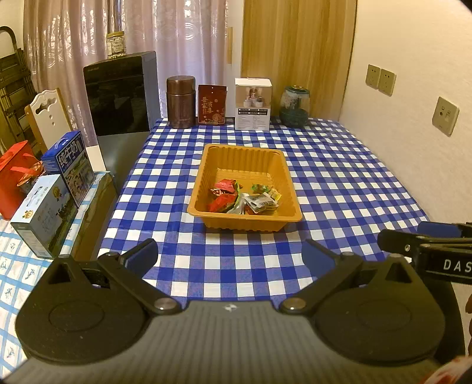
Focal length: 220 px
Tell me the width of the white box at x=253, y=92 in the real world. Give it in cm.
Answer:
12.7 cm
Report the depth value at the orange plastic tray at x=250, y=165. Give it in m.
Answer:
0.610 m
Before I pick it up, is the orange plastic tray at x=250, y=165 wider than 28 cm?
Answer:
no
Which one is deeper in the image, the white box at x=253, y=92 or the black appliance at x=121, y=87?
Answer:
the black appliance
